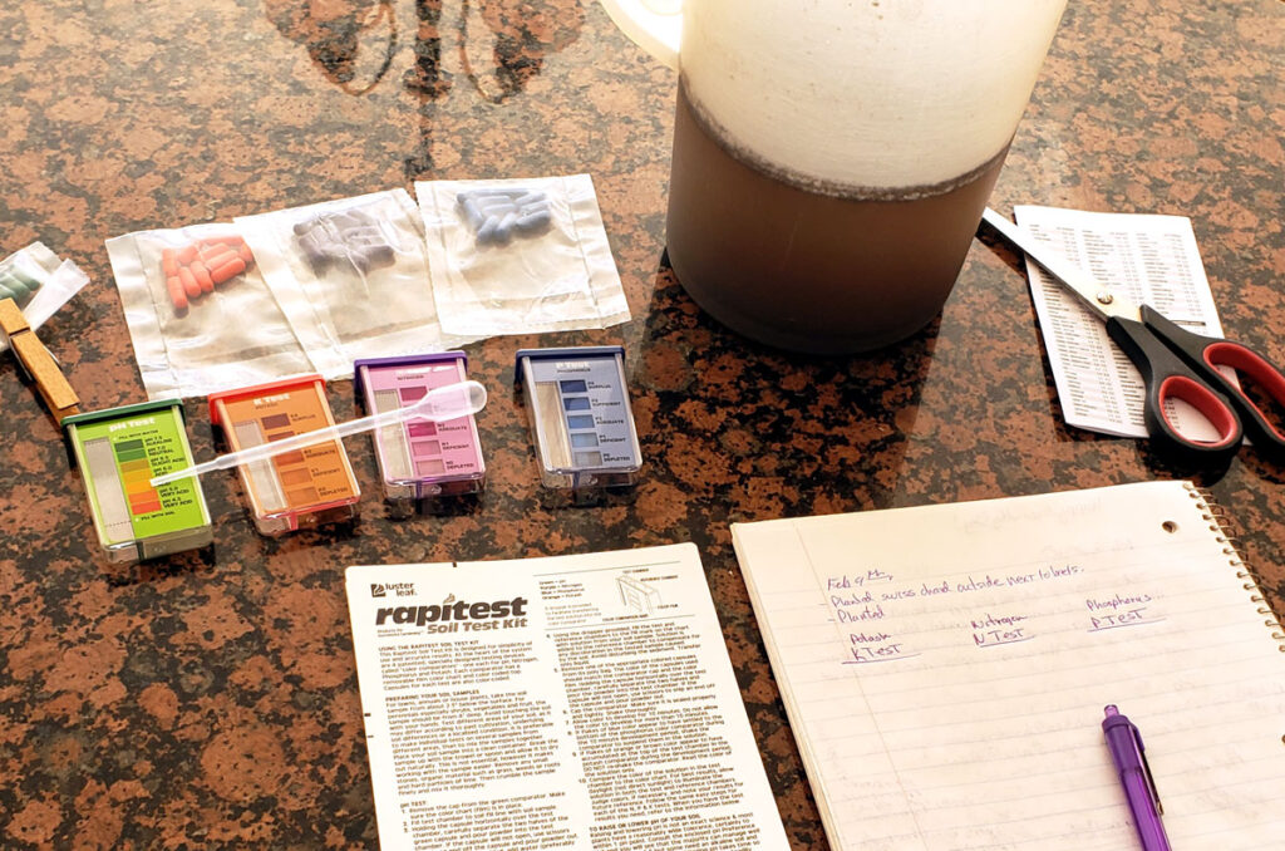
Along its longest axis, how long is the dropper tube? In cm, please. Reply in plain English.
It measures roughly 15.3 centimetres.
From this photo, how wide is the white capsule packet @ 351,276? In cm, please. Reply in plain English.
My estimate is 8.5 centimetres.
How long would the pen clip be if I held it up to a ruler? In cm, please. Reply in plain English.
around 3.9 centimetres
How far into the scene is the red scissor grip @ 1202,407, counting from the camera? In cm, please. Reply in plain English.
85.7 centimetres.
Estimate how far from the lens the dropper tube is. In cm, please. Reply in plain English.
I'd estimate 80.2 centimetres.
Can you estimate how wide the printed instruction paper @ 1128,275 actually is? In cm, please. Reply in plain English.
Around 9.1 centimetres, I'd say.
